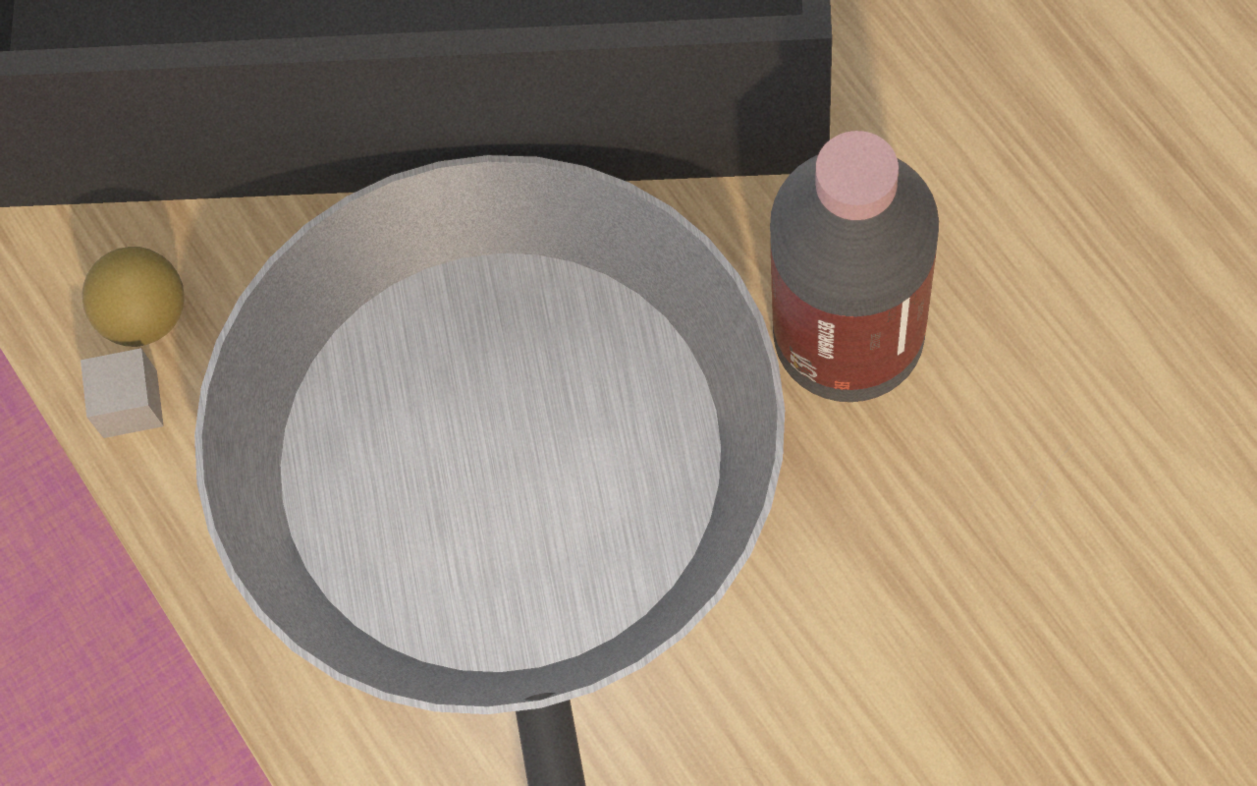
Operator: Estimate the camera's range to the cube at x=122, y=393.
(a) 465 centimetres (b) 217 centimetres (c) 47 centimetres (d) 101 centimetres
Robot: (d)
Operator: What's the range from the camera to the ball at x=133, y=296?
(a) 324 centimetres (b) 101 centimetres (c) 580 centimetres (d) 181 centimetres
Robot: (b)
Operator: From the viewpoint of this shot, is the pan at x=490, y=440 under 210 centimetres away?
(a) No (b) Yes
Robot: (b)
Operator: How far back from the lens is the bottle at x=851, y=268?
(a) 147 centimetres (b) 90 centimetres
Robot: (b)
